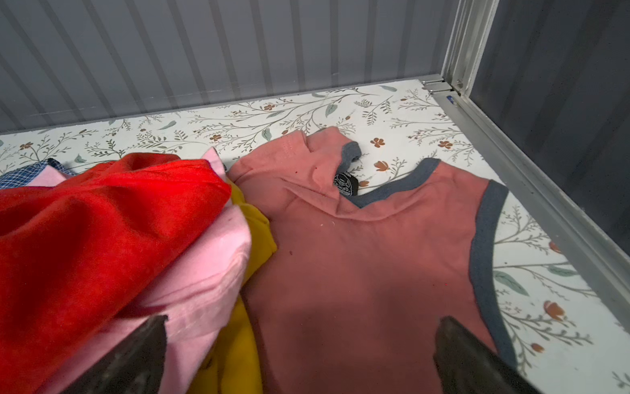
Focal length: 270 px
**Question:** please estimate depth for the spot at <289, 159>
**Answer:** 0.260 m.

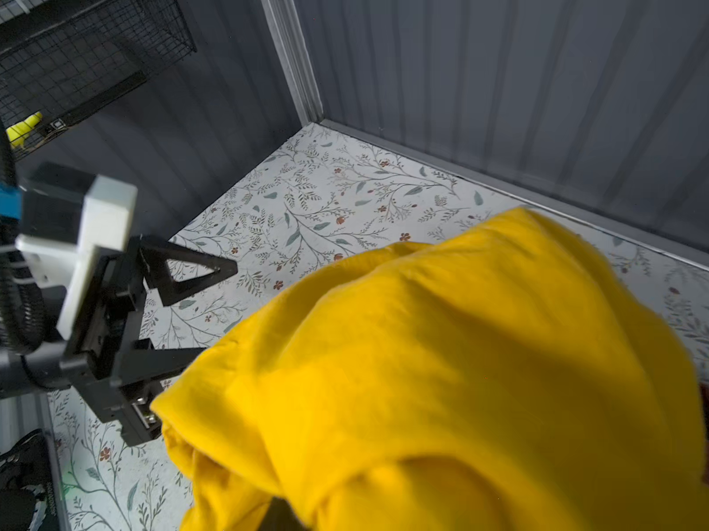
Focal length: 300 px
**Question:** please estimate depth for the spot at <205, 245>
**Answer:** 0.555 m.

